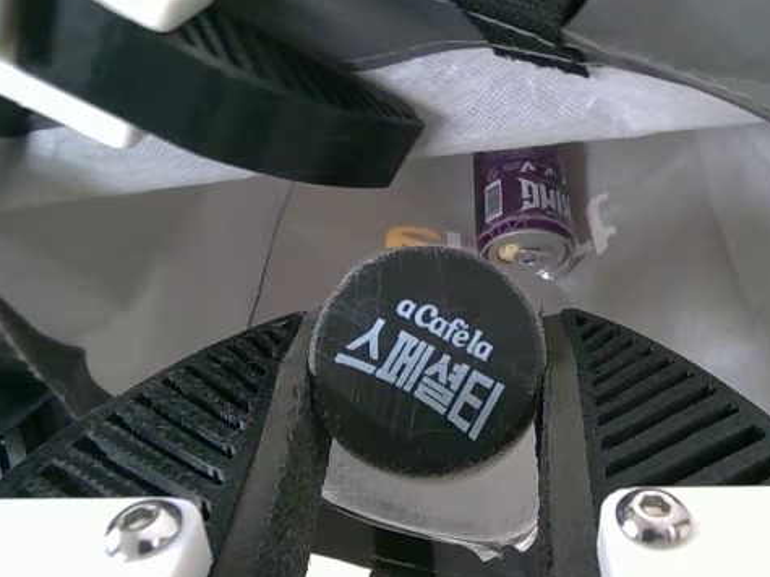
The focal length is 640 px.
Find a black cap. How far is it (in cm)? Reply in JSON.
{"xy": [427, 349], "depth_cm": 10.0}
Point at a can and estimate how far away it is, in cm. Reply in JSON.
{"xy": [524, 219], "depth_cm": 35.4}
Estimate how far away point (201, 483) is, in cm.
7.6
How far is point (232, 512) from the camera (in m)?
0.072
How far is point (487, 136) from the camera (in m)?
0.188
